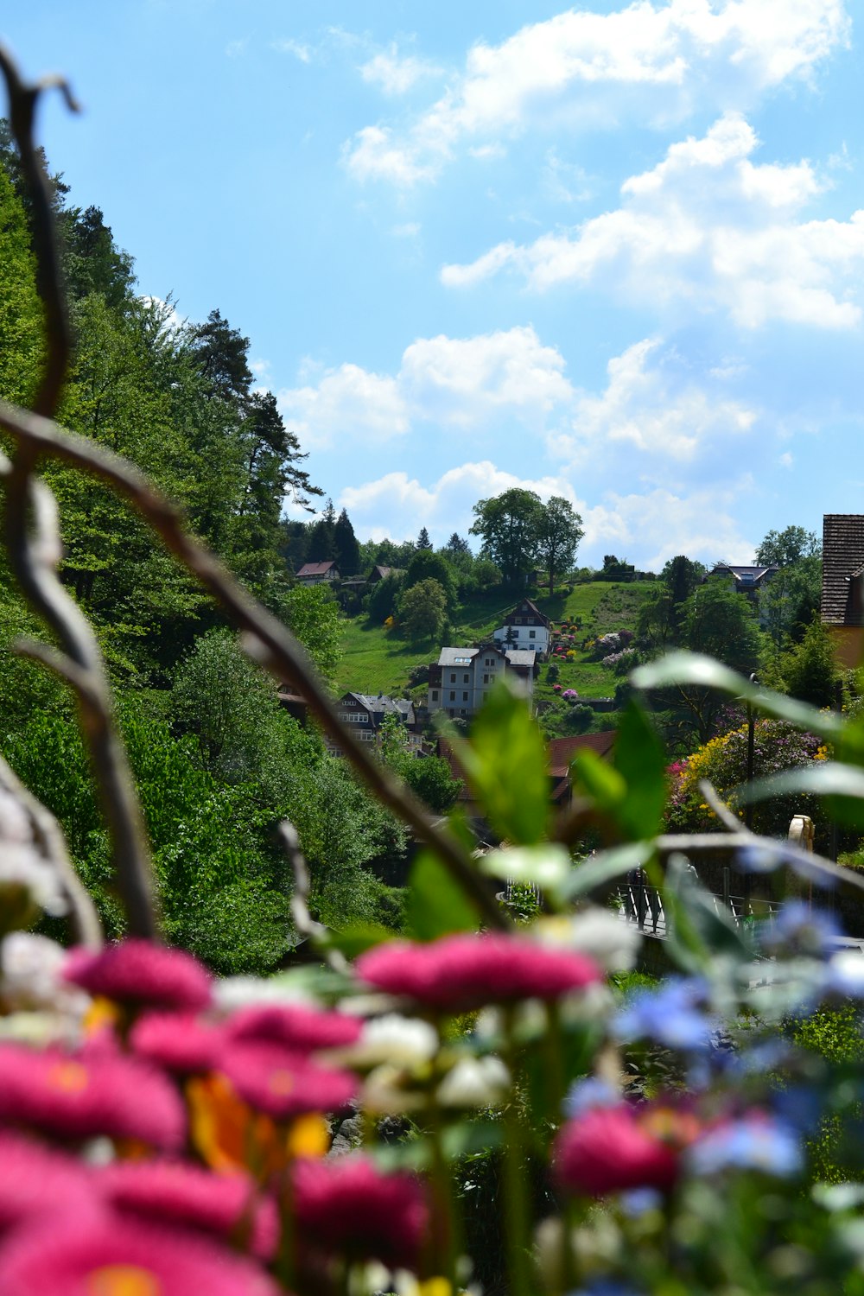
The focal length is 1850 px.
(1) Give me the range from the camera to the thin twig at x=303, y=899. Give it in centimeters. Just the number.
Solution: 43.8
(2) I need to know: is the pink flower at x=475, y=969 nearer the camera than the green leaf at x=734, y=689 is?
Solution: Yes.
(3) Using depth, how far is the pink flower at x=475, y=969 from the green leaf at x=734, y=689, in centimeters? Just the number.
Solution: 9.0
